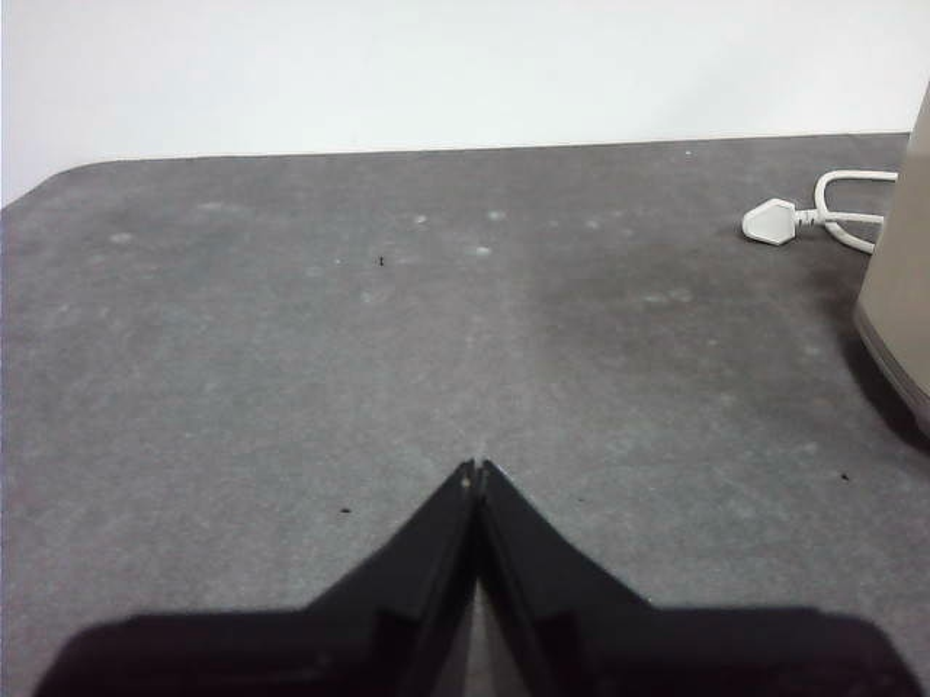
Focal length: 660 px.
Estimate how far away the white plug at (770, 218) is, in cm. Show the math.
Real size ≈ 3.4 cm
Opposite edges: (770, 199), (770, 244)
Size in the image = 244 - 199 = 45 px
Depth = focal length × real size / size in the image = 660 × 3.4 / 45 = 49.9 cm
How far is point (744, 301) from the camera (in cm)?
42.8
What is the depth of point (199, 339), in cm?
39.8
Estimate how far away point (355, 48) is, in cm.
66.0
